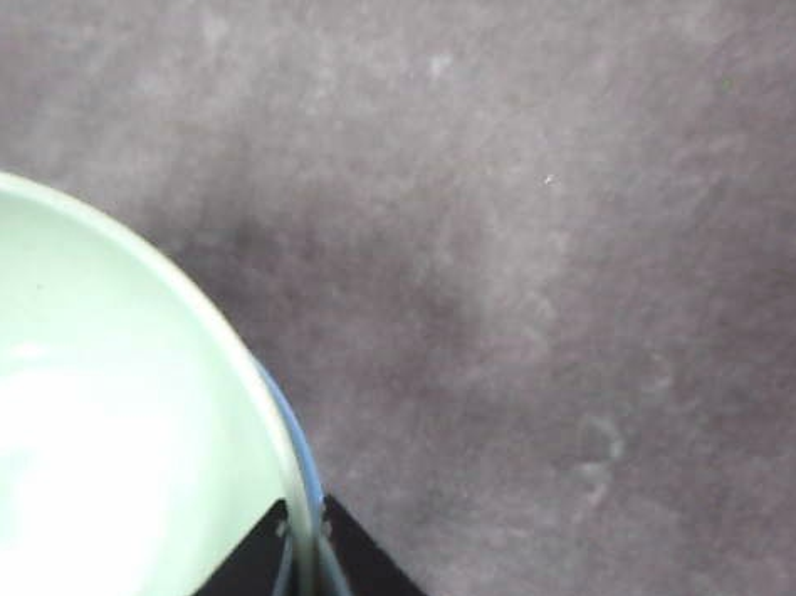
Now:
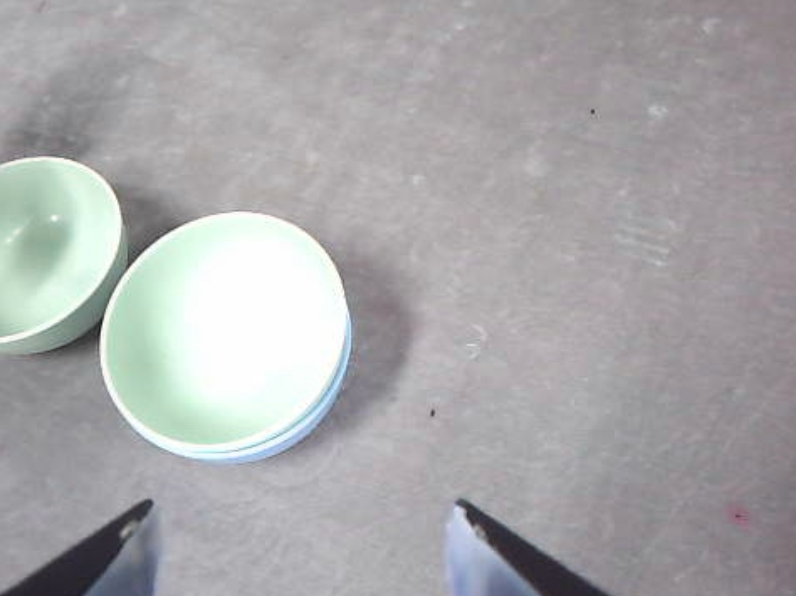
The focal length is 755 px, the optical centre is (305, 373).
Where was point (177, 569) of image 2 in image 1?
out of view
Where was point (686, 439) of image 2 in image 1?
out of view
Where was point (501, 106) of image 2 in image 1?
out of view
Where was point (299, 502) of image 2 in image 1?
out of view
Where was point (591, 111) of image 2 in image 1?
out of view
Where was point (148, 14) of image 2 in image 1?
out of view
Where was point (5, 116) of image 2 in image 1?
out of view
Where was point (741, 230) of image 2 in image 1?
out of view
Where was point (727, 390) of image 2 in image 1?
out of view
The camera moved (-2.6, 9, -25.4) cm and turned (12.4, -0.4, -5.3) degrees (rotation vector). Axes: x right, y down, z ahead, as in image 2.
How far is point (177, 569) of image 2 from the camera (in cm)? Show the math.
Match in image 1: out of view, so can't triangulate
Depth by eye ≈ 41.5 cm
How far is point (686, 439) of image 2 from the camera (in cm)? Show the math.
Match in image 1: out of view, so can't triangulate
Depth by eye ≈ 39.9 cm
